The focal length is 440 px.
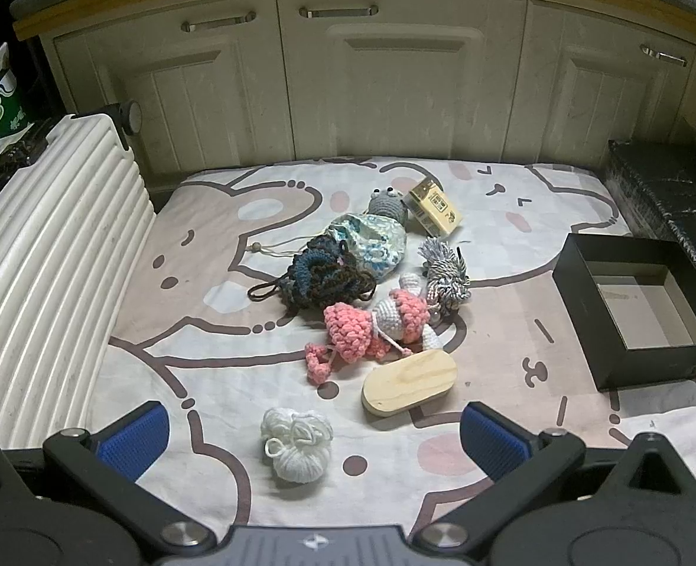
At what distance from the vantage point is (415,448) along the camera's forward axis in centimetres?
37.0

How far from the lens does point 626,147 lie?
2.032ft

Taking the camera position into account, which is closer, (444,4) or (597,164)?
(444,4)

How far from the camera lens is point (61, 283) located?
1.294 feet

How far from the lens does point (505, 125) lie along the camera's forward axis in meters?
0.65

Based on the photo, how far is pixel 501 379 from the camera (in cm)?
41.8

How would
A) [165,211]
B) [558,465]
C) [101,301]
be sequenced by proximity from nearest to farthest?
1. [558,465]
2. [101,301]
3. [165,211]

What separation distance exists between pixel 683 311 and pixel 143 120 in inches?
33.22

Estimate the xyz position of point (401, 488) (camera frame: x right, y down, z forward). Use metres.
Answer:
(0.048, 0.173, 0.345)

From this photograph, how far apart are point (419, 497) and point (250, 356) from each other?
0.722 ft

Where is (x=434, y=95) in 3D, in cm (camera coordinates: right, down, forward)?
(13.3, -28.2, 61.6)

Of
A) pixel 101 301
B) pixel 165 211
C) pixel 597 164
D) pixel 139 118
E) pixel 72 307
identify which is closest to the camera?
pixel 72 307

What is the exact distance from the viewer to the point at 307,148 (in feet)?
2.24

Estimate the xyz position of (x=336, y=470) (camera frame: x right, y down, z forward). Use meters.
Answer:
(-0.008, 0.161, 0.358)

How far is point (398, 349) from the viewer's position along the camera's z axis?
1.394 ft

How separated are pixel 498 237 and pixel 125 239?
0.50 metres

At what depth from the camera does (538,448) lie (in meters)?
0.10

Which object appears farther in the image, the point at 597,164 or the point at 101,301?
the point at 597,164

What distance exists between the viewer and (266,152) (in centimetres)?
68.4

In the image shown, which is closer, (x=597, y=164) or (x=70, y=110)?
(x=70, y=110)

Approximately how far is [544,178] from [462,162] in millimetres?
142

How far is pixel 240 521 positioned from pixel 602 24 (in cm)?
77.9

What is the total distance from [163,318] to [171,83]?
0.36 meters
